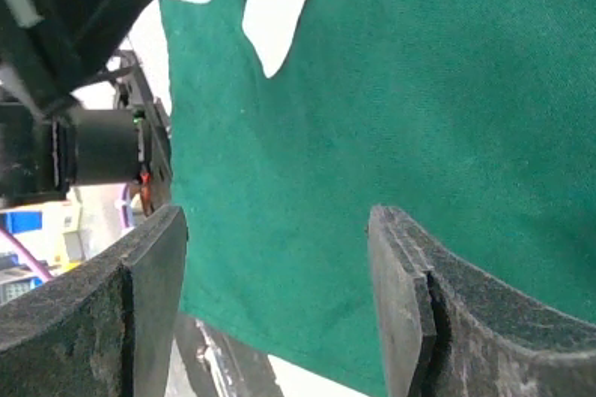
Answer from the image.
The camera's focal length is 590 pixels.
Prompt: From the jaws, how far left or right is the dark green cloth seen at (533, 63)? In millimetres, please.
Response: For the dark green cloth seen at (533, 63): 72 mm to the right.

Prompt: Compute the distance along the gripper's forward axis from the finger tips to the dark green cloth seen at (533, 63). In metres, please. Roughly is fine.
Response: About 0.04 m, forward only.

